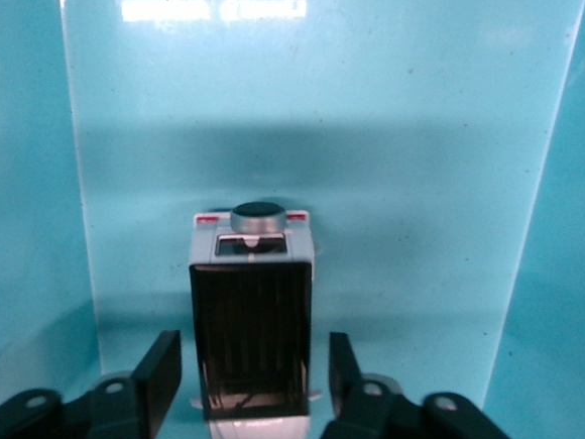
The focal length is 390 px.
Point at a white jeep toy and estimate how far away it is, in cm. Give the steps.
Location: (250, 311)
Opposite edges: (194, 326), (311, 326)
Span in pixels = 311 − 194 = 117 px
Real span ≈ 4.4 cm
Depth = focal length × real span / span in pixels = 390 × 4.4 / 117 = 14.7 cm
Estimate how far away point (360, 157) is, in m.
0.18
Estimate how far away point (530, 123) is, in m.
0.18
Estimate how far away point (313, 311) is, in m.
0.20
